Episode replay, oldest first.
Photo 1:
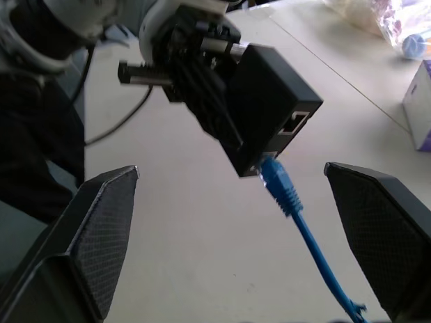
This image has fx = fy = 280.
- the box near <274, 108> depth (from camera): 12.2 cm.
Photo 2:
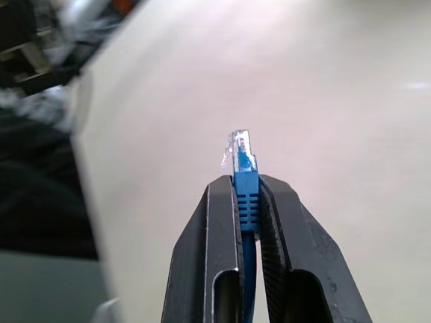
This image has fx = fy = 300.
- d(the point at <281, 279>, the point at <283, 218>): 1.4 cm.
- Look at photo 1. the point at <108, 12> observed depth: 20.2 cm.
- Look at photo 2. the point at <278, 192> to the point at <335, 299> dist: 3.1 cm.
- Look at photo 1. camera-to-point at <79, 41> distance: 22.1 cm.
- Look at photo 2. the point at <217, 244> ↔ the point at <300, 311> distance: 2.3 cm.
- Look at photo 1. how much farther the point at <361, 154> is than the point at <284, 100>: 21.5 cm.
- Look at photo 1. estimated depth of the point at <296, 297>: 22.9 cm.
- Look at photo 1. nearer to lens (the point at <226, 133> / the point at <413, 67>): The point at <226, 133>.
